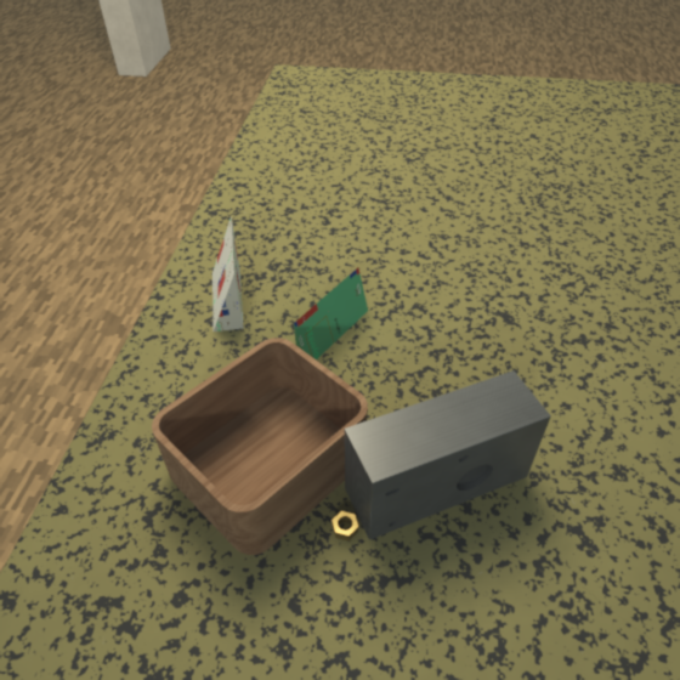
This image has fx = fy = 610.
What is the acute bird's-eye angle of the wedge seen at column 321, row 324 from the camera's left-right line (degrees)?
53 deg
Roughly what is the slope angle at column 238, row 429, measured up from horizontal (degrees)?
0 deg
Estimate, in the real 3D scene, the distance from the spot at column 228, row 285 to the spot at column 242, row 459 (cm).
18.5 cm
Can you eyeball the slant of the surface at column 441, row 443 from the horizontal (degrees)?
0 deg
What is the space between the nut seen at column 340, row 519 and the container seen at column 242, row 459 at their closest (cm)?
2.3 cm
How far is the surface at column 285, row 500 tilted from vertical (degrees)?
0 deg
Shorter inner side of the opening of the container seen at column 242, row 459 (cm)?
11.5 cm
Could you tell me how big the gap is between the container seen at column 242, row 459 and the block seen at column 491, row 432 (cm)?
0.6 cm
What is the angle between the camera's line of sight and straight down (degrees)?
44 deg
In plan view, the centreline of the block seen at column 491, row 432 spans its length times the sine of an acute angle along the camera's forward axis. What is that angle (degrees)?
22 deg
